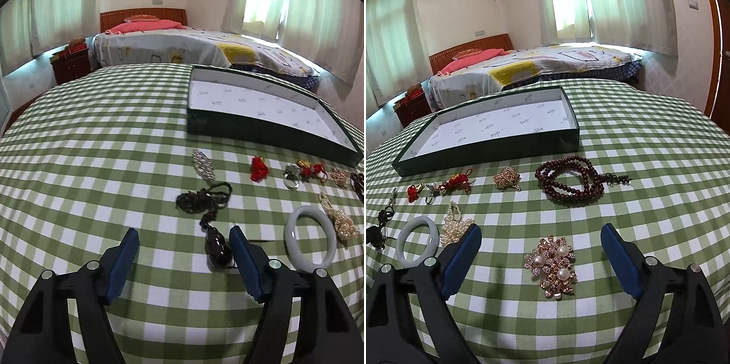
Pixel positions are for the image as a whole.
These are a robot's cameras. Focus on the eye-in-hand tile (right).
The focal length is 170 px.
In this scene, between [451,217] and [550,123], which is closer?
[451,217]

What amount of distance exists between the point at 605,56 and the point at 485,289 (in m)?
1.419

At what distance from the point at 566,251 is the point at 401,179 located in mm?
319

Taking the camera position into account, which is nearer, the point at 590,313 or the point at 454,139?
the point at 590,313

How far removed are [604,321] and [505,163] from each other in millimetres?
212

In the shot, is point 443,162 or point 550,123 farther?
point 550,123

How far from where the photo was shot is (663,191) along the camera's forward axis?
164mm

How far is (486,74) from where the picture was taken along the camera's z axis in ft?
1.812

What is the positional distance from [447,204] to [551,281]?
0.506 ft

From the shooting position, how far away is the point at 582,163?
0.208 meters

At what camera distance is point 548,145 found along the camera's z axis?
0.714 feet

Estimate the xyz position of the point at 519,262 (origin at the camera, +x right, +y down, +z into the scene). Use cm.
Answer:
(-2.3, 6.8, 13.3)

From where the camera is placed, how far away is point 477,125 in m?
0.326

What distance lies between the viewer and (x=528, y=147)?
21.8 cm

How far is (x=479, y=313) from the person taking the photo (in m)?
0.100

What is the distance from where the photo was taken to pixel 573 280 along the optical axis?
0.381 feet

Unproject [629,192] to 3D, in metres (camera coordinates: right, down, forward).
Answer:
(0.087, 0.011, 0.170)
